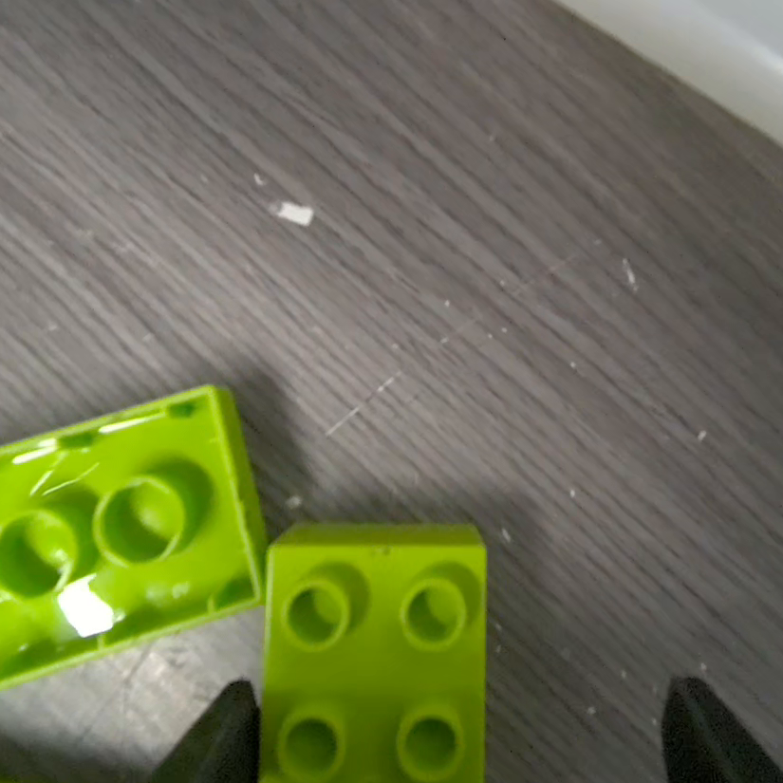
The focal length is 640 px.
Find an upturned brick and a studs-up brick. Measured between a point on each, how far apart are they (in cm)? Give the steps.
Upturned brick: at (21, 561), depth ≈ 9.8 cm
Studs-up brick: at (377, 757), depth ≈ 8.8 cm
Difference across the image ≈ 6.0 cm
Depth difference = 9.8 - 8.8 = 1.0 cm
Distance = √(difference across the image² + depth difference²) = √(6.0² + 1.0²) = 6.1 cm
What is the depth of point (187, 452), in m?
0.101
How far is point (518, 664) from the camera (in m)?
0.110
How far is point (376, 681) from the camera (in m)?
0.090
